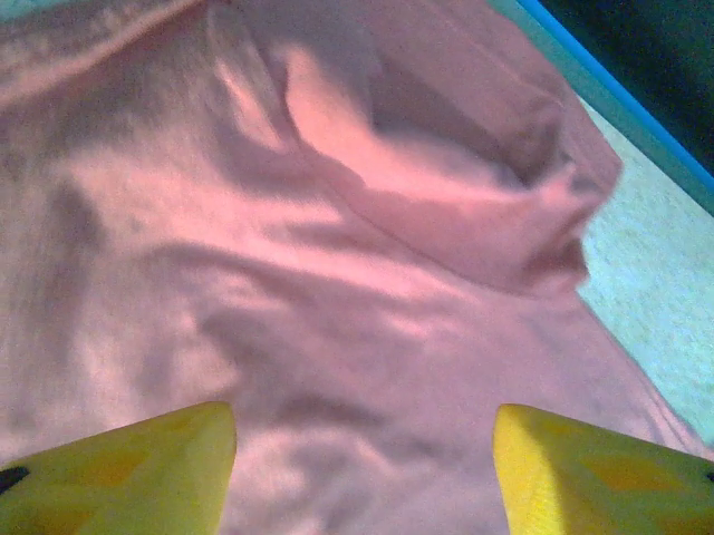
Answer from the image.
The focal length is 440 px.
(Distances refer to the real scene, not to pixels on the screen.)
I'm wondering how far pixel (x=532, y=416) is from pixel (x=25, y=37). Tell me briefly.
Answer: Roughly 14.6 cm in a straight line.
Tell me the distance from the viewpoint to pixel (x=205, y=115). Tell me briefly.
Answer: Estimated at 13.2 cm.
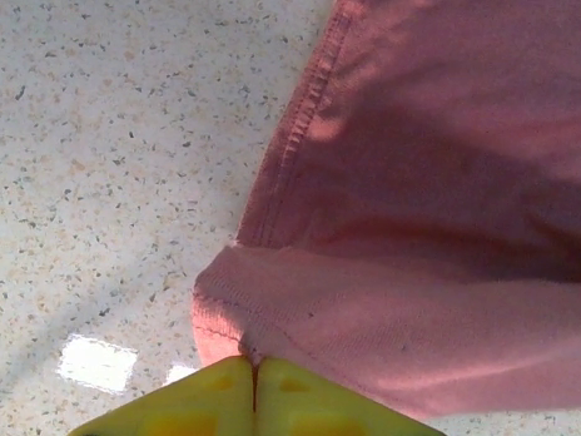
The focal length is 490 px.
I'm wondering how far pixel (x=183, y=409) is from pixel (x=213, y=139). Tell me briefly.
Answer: Roughly 19.2 cm in a straight line.
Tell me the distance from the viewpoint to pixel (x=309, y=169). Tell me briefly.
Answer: Estimated at 25.3 cm.
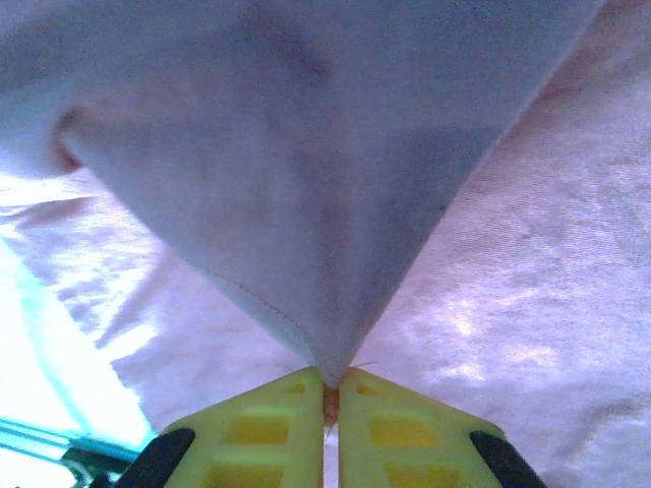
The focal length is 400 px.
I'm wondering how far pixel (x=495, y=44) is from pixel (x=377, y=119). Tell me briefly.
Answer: Roughly 3.7 cm in a straight line.
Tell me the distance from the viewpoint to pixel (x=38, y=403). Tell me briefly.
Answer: Estimated at 31.1 cm.
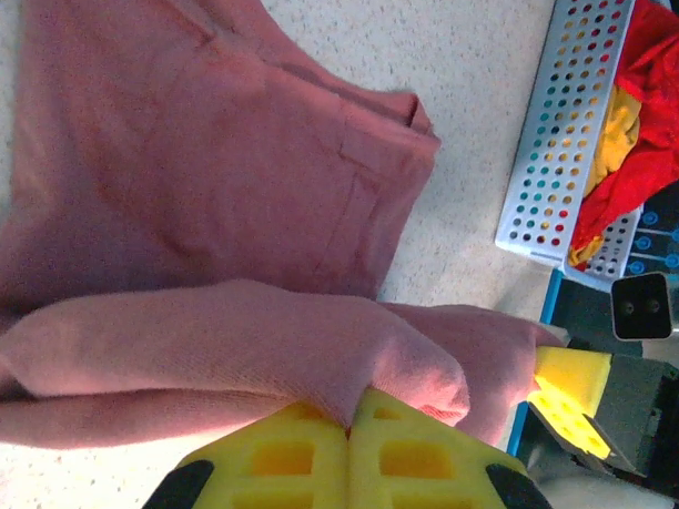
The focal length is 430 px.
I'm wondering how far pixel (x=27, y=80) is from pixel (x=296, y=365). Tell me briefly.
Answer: Roughly 17.9 cm in a straight line.
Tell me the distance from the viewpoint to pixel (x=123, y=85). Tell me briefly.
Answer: Estimated at 20.3 cm.
